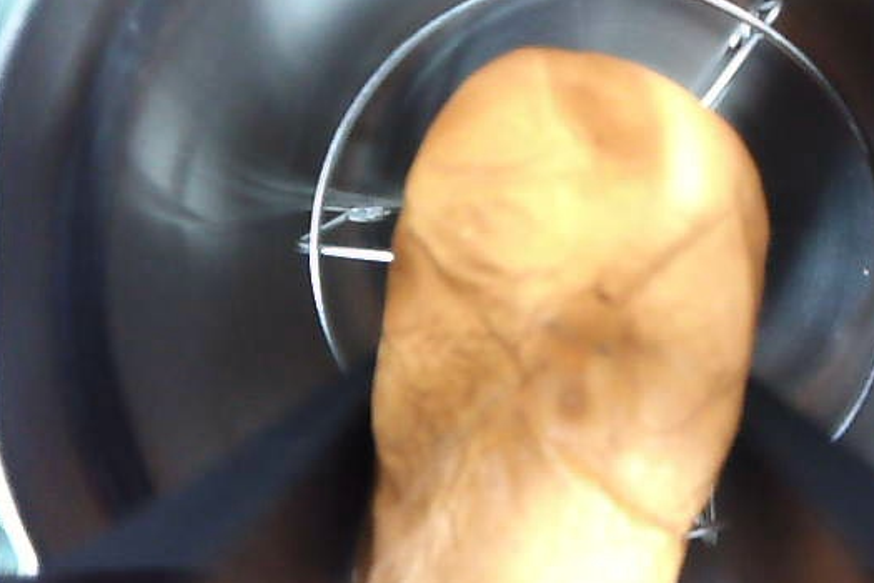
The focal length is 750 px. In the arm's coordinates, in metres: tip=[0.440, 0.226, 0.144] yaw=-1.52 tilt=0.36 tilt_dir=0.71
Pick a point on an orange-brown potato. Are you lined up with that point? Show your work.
Orange-brown potato: at (576, 343)
Going straight down, the gripper lands at: (543, 371)
Error right in the image ≈ 0.011 m
Error up in the image ≈ 0.014 m
Image right, in the arm's axes = (cos(yaw), sin(yaw)) = (cos(-1.52), sin(-1.52)) = (0.051, -0.999)
Image up, in the arm's axes = (-sin(yaw), cos(yaw)) = (0.999, 0.051)
Move = error right · image right + error up · image up = 0.011 · (0.051, -0.999) + 0.014 · (0.999, 0.051) = (0.015, -0.010) m
Target = tip + move = (0.440, 0.226) + (0.015, -0.010) = (0.455, 0.216) m
Length of the move = √(0.015² + (-0.010)²) = 0.018 m
Lined up (within 0.02 m)? 0.018 < 0.02, so yes
